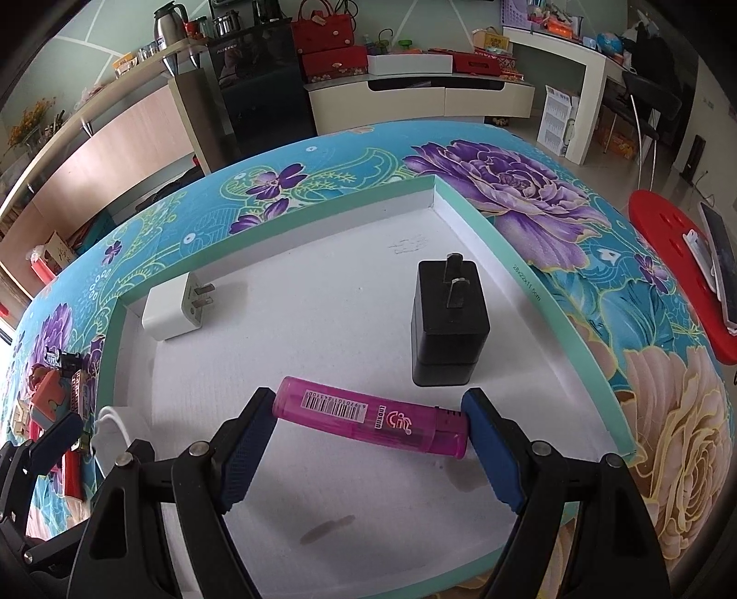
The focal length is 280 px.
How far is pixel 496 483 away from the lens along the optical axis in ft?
0.24

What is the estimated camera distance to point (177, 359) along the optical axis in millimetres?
166

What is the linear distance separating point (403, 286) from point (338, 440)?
100 millimetres

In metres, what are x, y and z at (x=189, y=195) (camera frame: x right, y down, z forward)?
(-0.223, -0.153, 0.280)

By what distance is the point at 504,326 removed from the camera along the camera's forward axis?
15.3 cm

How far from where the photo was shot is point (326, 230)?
0.678 ft

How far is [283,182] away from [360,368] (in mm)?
220

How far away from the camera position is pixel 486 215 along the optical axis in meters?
0.21

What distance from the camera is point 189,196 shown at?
27.9 cm

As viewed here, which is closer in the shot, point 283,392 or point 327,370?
point 283,392

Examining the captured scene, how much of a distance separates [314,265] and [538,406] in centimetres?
16.9

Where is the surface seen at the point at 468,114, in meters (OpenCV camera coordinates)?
(0.530, -1.065, 1.132)

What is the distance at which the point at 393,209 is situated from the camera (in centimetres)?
21.1

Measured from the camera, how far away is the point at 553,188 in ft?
0.74

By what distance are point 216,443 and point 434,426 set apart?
3.08 inches

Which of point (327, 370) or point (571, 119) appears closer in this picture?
point (327, 370)

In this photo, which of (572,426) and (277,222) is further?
(277,222)

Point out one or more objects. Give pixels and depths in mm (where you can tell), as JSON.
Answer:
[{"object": "red stool", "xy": [677, 258]}, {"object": "tray", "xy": [323, 332], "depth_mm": 165}, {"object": "pink lighter", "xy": [373, 417], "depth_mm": 103}, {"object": "black charger", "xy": [449, 323], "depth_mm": 103}]
